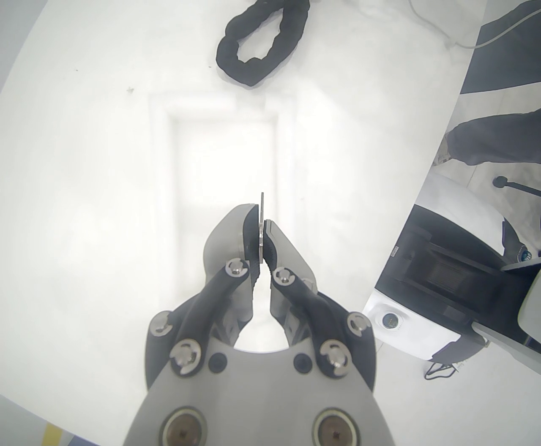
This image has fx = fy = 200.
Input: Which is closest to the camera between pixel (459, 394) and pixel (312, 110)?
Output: Pixel (312, 110)
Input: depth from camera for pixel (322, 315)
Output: 7.5 centimetres
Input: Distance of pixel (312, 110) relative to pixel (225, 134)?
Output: 12.1 centimetres
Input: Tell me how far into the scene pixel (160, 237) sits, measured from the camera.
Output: 26.2 centimetres
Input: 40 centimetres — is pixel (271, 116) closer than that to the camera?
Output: Yes
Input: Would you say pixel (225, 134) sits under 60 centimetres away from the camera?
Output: Yes
